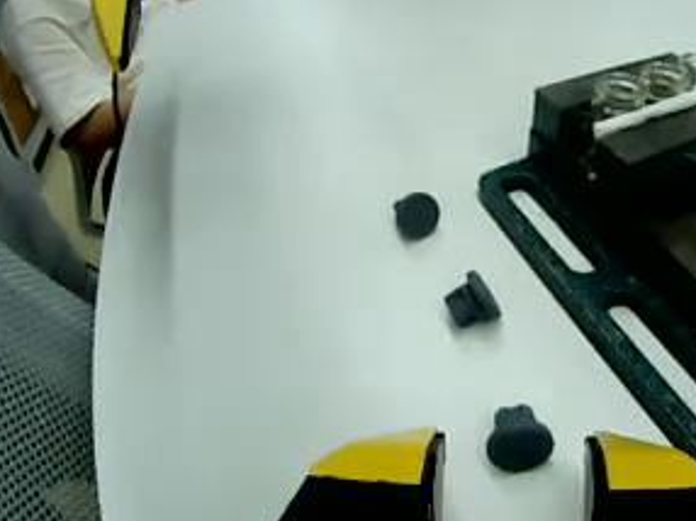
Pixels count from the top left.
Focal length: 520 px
Prompt: Is the table located at 305,132 set back farther from the camera than pixel 500,497? Reply YES or NO.
Response: YES

Prompt: does the camera sit more than 30 centimetres from pixel 208,47
Reply YES or NO.
Response: YES

Prompt: What's the camera's distance to pixel 103,449? Tell me briefly.
Response: Measured from the camera, pixel 103,449 is 16.8 centimetres away.

Prompt: Pixel 181,71 — depth? Tell me briefly.
Response: Looking through the camera, pixel 181,71 is about 38.8 centimetres away.

Prompt: What's the distance from my viewpoint to pixel 312,344? Tell me briefly.
Response: From the viewpoint of this photo, pixel 312,344 is 18.1 centimetres away.

